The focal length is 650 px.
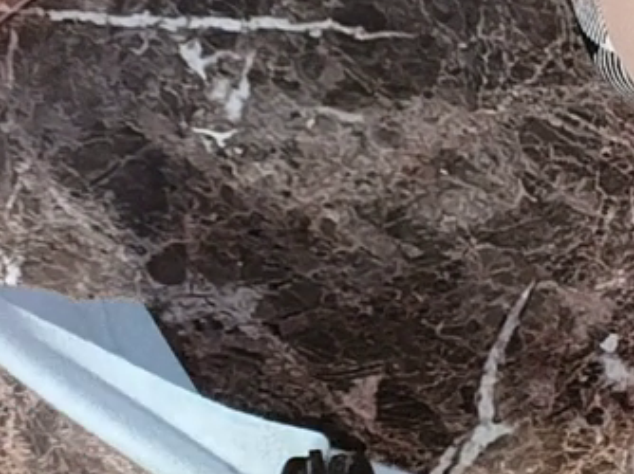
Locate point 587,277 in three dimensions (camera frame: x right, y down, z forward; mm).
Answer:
(83, 14, 189)

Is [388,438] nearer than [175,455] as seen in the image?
No

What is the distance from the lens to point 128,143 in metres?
0.249

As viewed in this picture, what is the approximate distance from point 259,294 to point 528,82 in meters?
0.116

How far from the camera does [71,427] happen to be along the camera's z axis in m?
0.234

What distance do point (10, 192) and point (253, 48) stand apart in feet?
0.412

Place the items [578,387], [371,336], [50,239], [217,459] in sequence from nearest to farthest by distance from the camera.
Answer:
1. [217,459]
2. [578,387]
3. [371,336]
4. [50,239]

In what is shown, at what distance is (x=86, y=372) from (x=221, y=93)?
14.6 cm

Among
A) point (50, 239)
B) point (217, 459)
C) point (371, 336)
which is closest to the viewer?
point (217, 459)

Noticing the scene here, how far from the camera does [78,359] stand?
11.9 cm

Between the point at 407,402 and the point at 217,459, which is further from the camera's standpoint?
the point at 407,402

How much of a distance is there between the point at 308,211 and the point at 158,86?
0.084m

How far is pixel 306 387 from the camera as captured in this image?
0.210m

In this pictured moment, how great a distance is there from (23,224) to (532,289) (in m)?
0.203

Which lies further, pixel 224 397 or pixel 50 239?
pixel 50 239

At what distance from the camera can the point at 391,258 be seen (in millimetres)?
209

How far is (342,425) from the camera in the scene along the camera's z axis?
204 millimetres

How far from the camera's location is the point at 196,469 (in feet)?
0.367

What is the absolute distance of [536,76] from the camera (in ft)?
0.672

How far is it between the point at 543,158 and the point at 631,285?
0.050 meters

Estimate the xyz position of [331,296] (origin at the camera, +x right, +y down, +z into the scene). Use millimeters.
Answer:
(5, 20, 213)

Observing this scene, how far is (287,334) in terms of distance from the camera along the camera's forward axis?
0.215 metres

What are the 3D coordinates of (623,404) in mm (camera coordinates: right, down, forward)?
(92, 53, 179)
